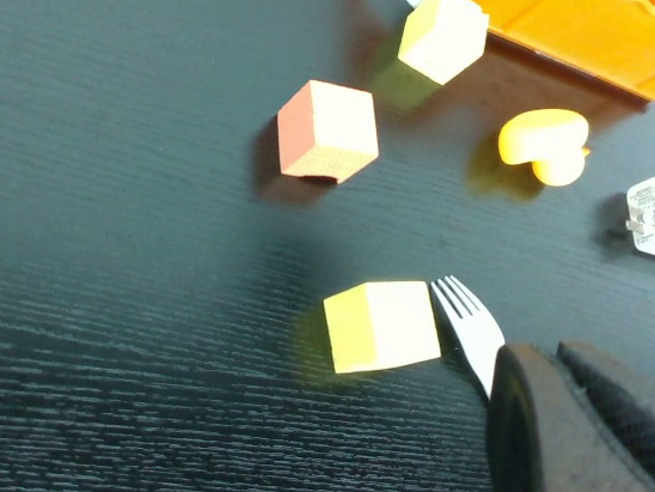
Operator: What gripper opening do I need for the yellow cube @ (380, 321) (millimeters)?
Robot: 50 mm
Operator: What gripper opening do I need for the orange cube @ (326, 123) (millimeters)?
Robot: 50 mm
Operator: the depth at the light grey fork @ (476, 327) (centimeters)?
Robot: 38.1 cm
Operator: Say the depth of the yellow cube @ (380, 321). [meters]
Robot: 0.327 m
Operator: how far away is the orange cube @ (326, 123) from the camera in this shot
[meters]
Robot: 0.348 m
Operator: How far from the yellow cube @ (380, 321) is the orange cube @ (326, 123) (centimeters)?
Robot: 9.7 cm
